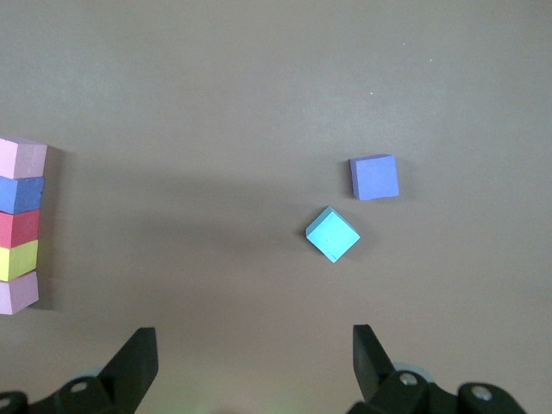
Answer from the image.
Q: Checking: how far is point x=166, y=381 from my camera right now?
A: 25.4in
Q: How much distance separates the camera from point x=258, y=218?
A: 22.9in
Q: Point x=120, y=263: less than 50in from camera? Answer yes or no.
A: yes
